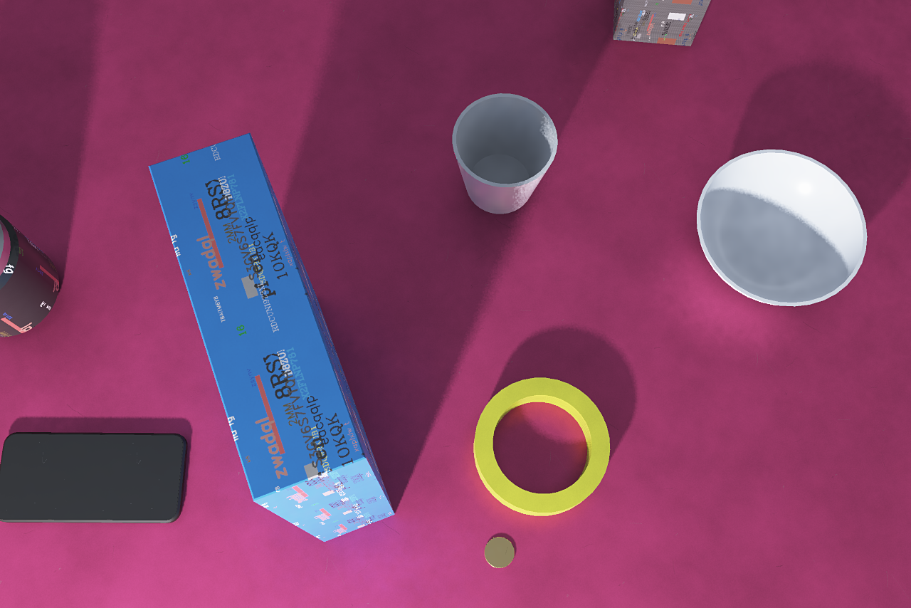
The box near (268, 342) sits 46.6 cm from the camera.
Taking depth into account, the bowl near (781, 228) and the cup near (503, 150) are 24.7 cm apart.
Point (310, 510) lies at a distance from point (781, 532) of about 38.3 cm.
